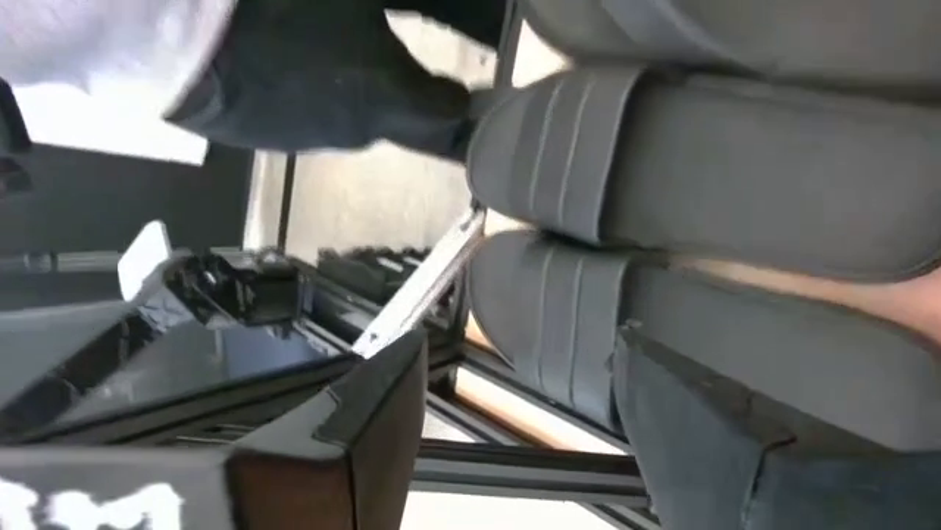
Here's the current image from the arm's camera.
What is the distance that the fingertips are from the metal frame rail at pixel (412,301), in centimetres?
About 25.9 centimetres.
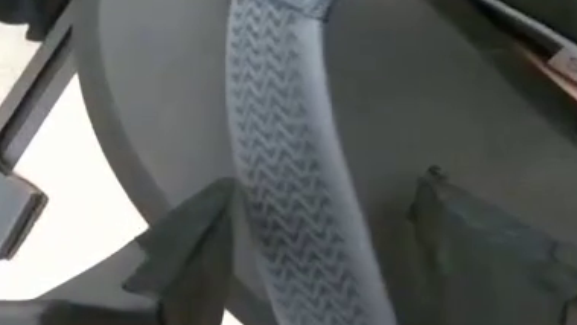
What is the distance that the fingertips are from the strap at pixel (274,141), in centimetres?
About 2.3 centimetres.
